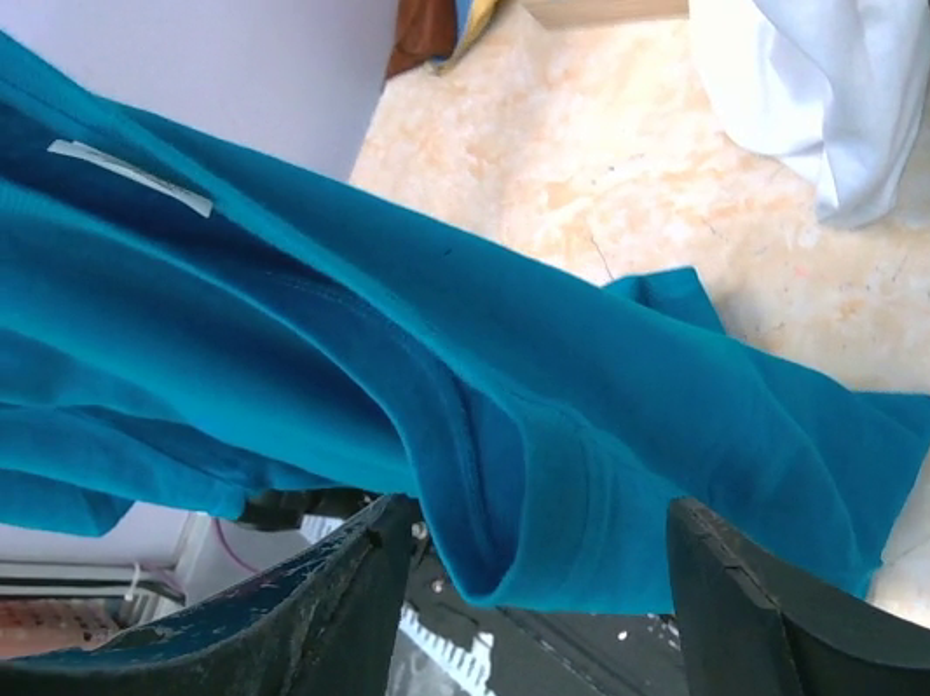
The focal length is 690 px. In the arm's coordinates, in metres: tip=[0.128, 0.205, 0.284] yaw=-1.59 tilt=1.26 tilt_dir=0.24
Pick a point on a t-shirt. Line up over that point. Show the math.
T-shirt: pixel (231, 327)
Where the gripper would land: (867, 588)
Gap right in the picture ≈ -0.054 m
Gap up in the picture ≈ 0.042 m
Picture right, in the arm's axes = (cos(yaw), sin(yaw)) = (cos(-1.59), sin(-1.59)) = (-0.019, -1.000)
Picture up, in the arm's axes = (-sin(yaw), cos(yaw)) = (1.000, -0.019)
Move = gap right × picture right + gap up × picture up = -0.054 × (-0.019, -1.000) + 0.042 × (1.000, -0.019) = (0.043, 0.053) m
Target = tip + move = (0.128, 0.205) + (0.043, 0.053) = (0.171, 0.258) m
Length of the move = √(0.043² + 0.053²) = 0.068 m
Lined up before moving (within 0.02 m)? 0.068 ≥ 0.02, so no
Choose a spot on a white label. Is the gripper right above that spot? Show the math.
White label: pixel (72, 149)
Where the gripper would land: (867, 588)
Gap right in the picture ≈ -0.037 m
Gap up in the picture ≈ 0.057 m
Picture right, in the arm's axes = (cos(yaw), sin(yaw)) = (cos(-1.59), sin(-1.59)) = (-0.019, -1.000)
Picture up, in the arm's axes = (-sin(yaw), cos(yaw)) = (1.000, -0.019)
Move = gap right × picture right + gap up × picture up = -0.037 × (-0.019, -1.000) + 0.057 × (1.000, -0.019) = (0.058, 0.036) m
Target = tip + move = (0.128, 0.205) + (0.058, 0.036) = (0.186, 0.241) m
Length of the move = √(0.058² + 0.036²) = 0.068 m
Lined up (within 0.02 m)? 0.068 ≥ 0.02, so no
